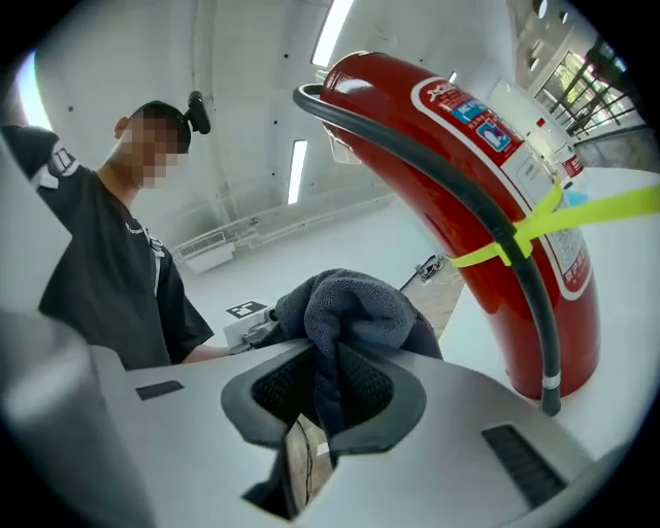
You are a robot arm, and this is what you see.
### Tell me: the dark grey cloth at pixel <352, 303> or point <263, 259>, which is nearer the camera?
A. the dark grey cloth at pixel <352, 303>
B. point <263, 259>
A. the dark grey cloth at pixel <352, 303>

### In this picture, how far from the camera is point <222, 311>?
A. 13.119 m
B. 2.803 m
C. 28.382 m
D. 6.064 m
B. 2.803 m

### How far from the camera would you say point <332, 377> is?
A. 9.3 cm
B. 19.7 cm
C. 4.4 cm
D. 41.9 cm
A. 9.3 cm

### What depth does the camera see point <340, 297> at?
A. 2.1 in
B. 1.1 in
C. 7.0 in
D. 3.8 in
D. 3.8 in

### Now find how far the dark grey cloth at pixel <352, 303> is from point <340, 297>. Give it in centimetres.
0.9 cm.

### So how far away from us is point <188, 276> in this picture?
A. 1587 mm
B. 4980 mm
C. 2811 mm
C. 2811 mm

